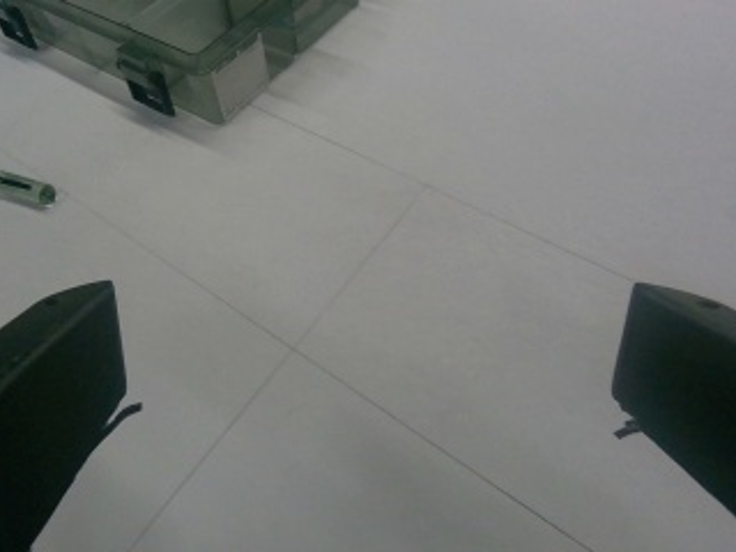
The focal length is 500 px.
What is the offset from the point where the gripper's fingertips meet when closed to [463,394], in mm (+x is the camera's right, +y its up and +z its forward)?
(34, -34, 60)

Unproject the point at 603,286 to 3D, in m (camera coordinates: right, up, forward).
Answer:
(0.087, -0.004, 0.196)

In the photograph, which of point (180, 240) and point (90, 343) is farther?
point (180, 240)

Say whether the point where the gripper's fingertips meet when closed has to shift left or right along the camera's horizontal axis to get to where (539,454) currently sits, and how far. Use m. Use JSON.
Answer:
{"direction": "right", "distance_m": 0.056}

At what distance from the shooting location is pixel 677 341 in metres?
0.08

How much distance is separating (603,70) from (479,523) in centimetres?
22.4

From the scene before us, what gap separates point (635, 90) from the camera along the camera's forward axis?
0.25 meters

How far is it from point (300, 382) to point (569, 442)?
89 mm

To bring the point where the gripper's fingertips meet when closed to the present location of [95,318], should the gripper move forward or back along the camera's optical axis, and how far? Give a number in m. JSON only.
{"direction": "back", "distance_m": 0.036}

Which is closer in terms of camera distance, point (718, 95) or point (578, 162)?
point (578, 162)

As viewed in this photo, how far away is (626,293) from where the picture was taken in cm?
19.4

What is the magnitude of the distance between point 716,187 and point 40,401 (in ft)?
0.82

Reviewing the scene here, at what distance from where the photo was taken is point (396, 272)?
198 mm

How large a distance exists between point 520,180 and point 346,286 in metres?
0.09

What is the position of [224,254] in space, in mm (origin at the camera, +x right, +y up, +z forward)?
(-60, 9, 203)

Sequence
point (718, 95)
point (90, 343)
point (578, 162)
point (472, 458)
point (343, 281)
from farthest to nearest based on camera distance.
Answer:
point (718, 95) → point (578, 162) → point (343, 281) → point (472, 458) → point (90, 343)

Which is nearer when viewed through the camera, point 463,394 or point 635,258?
point 463,394

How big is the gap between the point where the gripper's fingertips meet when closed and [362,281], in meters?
0.08

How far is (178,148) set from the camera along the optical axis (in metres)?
0.23

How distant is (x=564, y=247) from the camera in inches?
8.07

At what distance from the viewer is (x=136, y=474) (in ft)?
0.52

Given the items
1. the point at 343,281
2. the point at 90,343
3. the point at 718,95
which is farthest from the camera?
the point at 718,95

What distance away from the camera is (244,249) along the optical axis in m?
0.20

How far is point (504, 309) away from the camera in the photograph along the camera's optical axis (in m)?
0.19

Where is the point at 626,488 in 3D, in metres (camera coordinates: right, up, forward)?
(0.077, -0.064, 0.159)

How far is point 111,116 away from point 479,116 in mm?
187

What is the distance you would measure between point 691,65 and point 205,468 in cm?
28.7
